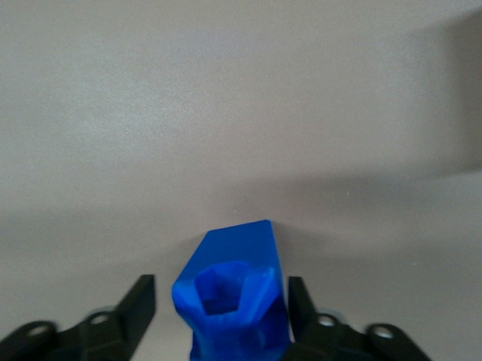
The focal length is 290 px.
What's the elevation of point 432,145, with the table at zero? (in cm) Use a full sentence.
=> Measured up from the table, point 432,145 is at 0 cm.
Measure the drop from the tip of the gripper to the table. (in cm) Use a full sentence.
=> The fingertips are 5 cm off the table.
